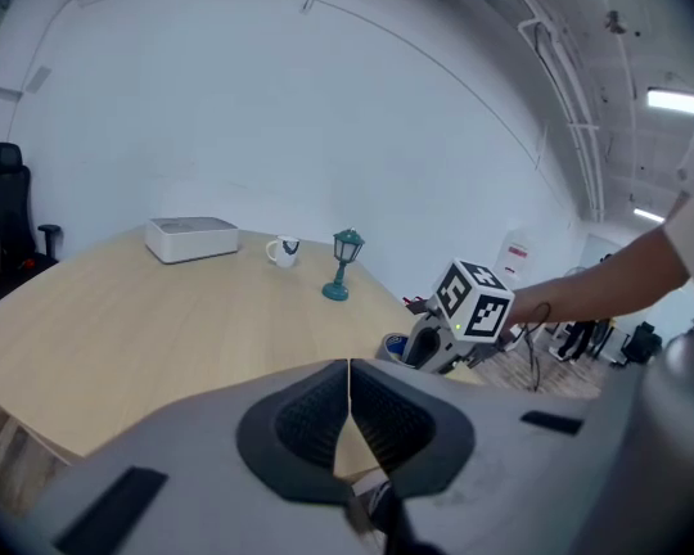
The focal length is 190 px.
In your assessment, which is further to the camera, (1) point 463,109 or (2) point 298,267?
(1) point 463,109

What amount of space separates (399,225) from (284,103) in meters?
0.917

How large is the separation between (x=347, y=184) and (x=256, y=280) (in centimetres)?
73.1

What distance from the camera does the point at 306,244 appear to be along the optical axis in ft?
3.068

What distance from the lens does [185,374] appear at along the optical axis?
207mm

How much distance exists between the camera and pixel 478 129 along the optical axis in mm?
995

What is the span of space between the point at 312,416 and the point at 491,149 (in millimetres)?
1811

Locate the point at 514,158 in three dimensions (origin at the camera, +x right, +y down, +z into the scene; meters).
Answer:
(1.441, -0.981, 1.162)

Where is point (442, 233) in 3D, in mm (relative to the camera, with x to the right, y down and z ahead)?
(661, -298, 1232)

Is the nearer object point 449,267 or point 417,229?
point 449,267

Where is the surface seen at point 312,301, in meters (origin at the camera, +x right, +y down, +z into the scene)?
(-0.085, 0.060, 0.482)

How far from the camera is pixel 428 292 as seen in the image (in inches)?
54.69

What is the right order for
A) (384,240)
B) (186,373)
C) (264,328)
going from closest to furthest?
(186,373), (264,328), (384,240)

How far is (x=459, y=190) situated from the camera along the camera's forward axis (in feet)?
3.751

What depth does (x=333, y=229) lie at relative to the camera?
1.037 meters

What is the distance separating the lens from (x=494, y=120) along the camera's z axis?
3.247 ft

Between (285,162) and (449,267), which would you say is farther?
(285,162)

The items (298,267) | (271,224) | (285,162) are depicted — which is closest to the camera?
(298,267)

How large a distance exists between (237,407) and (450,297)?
0.240 m

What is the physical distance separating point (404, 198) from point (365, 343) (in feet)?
3.152

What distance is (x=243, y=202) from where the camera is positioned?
84.7 centimetres

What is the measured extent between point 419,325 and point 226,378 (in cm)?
30.0

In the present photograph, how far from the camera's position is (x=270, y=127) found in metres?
0.735
